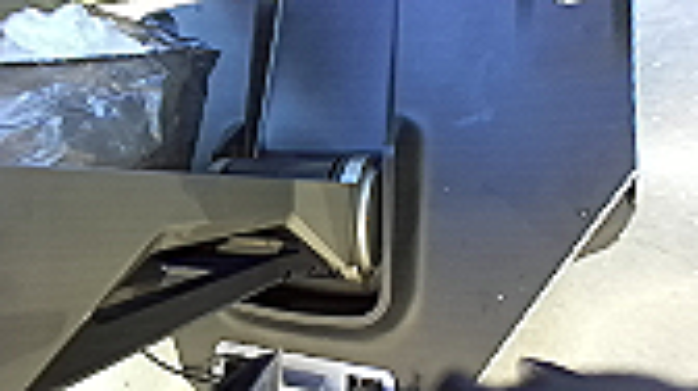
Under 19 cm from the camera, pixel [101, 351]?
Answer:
Yep
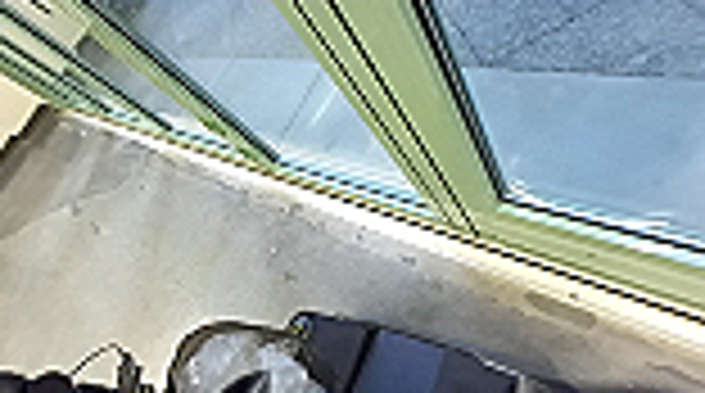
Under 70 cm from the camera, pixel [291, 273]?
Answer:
Nope
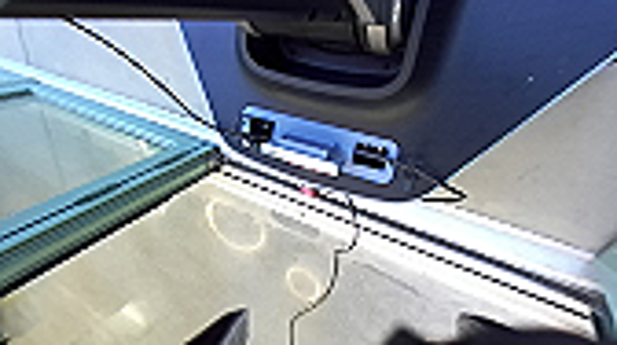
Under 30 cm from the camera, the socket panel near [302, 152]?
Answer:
Nope
